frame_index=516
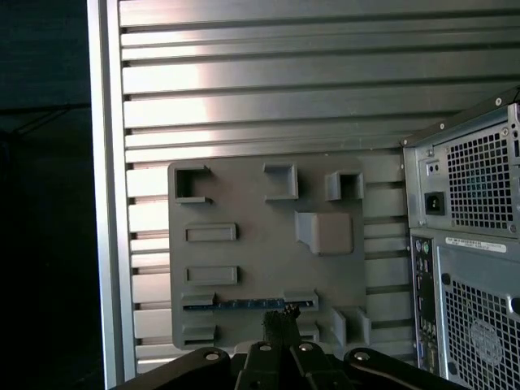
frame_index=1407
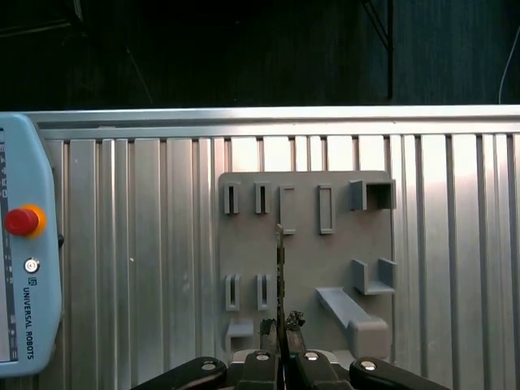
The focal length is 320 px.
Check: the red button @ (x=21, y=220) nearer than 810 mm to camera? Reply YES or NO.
YES
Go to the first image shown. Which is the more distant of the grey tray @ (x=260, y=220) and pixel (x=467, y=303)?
the grey tray @ (x=260, y=220)
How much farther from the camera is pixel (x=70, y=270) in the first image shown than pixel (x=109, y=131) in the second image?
785 mm
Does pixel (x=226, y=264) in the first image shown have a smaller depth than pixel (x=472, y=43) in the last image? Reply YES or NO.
YES
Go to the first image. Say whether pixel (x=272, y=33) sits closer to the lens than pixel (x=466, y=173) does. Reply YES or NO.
NO
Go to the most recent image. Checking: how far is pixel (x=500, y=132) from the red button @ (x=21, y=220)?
around 570 mm
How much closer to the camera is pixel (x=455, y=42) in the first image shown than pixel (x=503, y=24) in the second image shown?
903 mm
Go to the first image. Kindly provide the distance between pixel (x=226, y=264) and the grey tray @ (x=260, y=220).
around 62 mm
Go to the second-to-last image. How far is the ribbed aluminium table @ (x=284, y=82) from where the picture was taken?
around 374 mm
